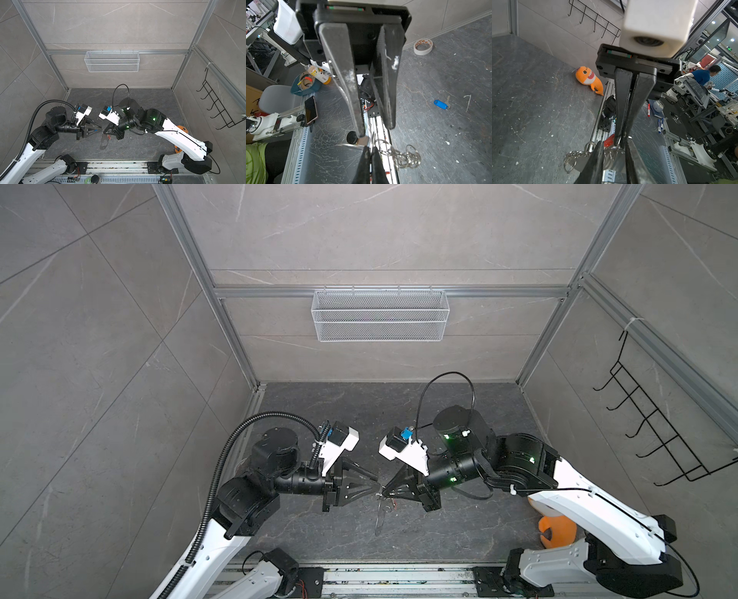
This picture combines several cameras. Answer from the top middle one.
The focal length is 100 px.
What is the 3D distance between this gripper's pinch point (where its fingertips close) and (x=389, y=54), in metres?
0.081

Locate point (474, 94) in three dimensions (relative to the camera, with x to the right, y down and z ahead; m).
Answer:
(0.399, 0.008, 0.383)

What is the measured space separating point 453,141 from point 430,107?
0.128 m

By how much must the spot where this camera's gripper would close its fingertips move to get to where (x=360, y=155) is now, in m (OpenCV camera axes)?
(-0.038, 0.204, 0.347)

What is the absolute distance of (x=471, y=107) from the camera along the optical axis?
0.369 meters

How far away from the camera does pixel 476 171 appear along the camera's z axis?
0.983 ft

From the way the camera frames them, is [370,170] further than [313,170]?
No

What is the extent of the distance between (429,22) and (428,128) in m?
0.557

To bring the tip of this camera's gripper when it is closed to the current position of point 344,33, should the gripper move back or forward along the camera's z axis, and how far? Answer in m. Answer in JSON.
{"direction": "back", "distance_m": 0.019}

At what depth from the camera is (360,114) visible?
0.076 metres

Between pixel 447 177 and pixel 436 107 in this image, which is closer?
pixel 447 177

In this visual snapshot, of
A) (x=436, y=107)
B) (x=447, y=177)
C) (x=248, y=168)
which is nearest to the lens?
(x=447, y=177)

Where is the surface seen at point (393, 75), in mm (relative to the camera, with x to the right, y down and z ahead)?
(19, -13, 82)

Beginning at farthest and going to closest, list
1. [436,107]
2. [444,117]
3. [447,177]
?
[436,107], [444,117], [447,177]

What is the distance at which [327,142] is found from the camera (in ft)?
1.733

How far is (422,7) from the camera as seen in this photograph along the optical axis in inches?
20.56

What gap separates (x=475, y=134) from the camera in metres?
0.334

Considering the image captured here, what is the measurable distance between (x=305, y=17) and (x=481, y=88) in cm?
56.4

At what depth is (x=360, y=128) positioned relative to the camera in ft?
0.250

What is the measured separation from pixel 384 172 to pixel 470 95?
0.499m

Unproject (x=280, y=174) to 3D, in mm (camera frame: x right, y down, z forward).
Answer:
(-598, 527, 709)

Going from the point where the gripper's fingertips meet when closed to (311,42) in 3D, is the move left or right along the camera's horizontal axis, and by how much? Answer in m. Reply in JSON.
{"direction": "left", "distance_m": 0.051}

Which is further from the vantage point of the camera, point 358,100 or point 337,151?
point 337,151

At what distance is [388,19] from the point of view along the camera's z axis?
0.286 feet

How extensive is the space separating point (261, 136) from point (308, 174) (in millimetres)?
456

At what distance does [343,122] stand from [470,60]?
0.651 metres

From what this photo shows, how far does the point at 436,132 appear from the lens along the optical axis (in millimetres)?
377
